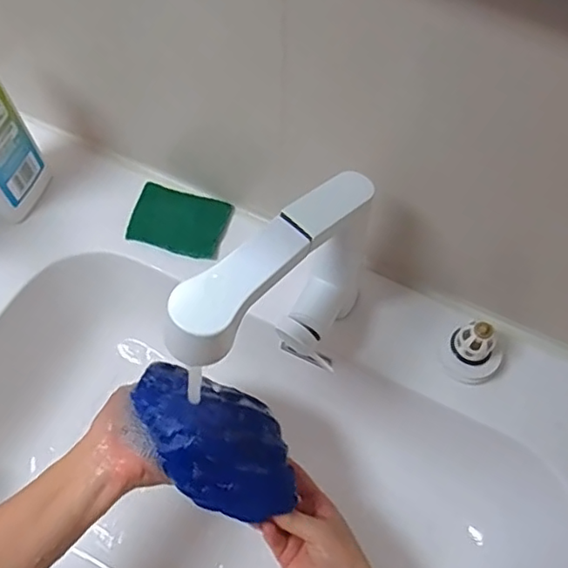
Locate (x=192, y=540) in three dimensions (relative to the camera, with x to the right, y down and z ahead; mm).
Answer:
(-96, 270, 628)

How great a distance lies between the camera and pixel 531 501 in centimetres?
55.7

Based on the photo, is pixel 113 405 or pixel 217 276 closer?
pixel 217 276

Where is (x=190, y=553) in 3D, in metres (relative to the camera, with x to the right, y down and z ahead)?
(-0.097, 0.281, 0.622)

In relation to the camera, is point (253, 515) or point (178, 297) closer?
point (178, 297)

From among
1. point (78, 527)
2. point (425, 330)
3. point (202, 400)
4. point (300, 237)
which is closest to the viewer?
point (300, 237)

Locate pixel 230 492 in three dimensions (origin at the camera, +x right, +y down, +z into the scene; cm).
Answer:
(-4.4, 17.0, 48.8)

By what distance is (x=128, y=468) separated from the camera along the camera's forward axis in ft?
1.557

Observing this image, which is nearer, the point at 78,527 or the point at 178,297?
the point at 178,297

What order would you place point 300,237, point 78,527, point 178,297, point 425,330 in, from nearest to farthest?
1. point 178,297
2. point 300,237
3. point 78,527
4. point 425,330

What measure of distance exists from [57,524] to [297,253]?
0.265 meters

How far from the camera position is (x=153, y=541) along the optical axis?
0.624 m

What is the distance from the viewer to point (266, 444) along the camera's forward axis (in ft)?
1.681

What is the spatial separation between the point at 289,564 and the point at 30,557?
22.9 cm

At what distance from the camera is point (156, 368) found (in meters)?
0.516

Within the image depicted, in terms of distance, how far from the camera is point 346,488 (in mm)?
659

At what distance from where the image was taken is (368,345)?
0.592 metres

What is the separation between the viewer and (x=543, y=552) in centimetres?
52.9

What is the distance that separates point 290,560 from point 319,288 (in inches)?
9.78

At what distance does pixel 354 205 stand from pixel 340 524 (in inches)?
11.89

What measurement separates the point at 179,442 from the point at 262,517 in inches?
4.16

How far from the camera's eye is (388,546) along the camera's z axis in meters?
0.616

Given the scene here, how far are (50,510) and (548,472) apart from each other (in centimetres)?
42.9
